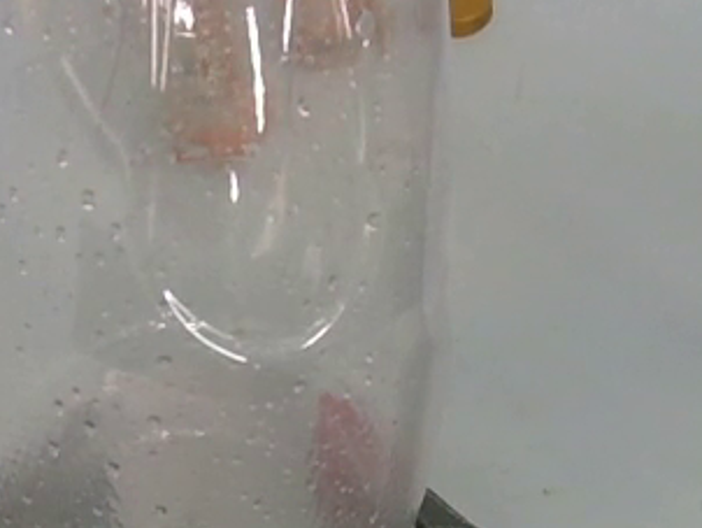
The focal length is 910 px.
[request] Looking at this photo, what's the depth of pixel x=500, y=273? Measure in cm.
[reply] ~48cm
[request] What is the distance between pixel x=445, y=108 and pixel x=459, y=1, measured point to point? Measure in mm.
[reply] ~78mm
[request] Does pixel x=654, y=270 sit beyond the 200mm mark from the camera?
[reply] yes
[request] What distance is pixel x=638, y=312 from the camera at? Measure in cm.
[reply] ~46cm
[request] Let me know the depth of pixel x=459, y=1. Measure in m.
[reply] ~0.58m
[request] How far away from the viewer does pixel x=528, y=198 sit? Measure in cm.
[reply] ~51cm
